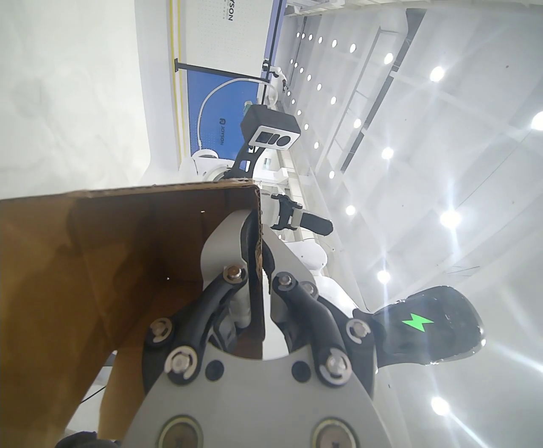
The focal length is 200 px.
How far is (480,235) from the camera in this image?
2910 millimetres

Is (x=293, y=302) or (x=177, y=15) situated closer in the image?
(x=293, y=302)

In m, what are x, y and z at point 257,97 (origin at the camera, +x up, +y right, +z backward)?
(1.773, -0.026, -2.728)

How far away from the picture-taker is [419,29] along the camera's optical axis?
3.450m

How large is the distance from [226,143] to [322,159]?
4.061 metres

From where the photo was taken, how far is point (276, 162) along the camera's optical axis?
23.590 feet

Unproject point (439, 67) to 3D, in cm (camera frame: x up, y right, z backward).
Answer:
(282.9, 318.6, -325.0)

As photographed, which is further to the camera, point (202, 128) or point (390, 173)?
point (390, 173)

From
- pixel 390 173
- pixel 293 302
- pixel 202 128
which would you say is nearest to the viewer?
pixel 293 302

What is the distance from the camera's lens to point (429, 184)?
3.604m

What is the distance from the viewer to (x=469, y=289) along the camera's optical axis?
3021mm

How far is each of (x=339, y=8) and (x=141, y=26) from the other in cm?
554.5

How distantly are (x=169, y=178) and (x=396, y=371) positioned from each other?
5.284 meters

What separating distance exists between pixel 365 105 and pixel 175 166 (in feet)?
15.563

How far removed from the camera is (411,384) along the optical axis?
3437 mm

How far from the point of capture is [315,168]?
257.90 inches

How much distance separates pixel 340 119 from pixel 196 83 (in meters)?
4.501

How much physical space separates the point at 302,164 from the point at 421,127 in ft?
12.472

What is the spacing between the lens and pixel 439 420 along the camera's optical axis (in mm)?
2927

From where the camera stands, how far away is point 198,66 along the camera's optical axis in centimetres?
241.9

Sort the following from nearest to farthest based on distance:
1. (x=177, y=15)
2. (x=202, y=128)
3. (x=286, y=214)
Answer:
(x=286, y=214)
(x=177, y=15)
(x=202, y=128)

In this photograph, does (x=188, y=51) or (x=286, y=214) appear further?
(x=188, y=51)

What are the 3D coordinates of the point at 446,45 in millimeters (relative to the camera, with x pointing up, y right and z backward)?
(3148, 3233, -3083)
